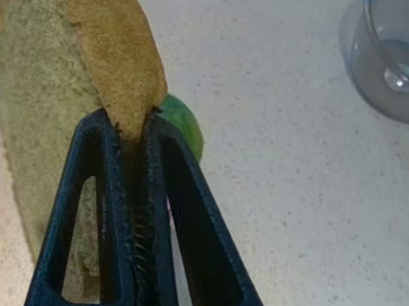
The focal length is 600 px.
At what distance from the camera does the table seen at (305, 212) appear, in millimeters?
about 587 mm
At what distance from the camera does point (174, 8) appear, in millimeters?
about 640 mm
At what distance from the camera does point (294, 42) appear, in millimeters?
about 666 mm
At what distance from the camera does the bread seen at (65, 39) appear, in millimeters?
about 120 mm
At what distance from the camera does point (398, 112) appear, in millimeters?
about 635 mm
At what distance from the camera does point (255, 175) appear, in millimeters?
about 588 mm
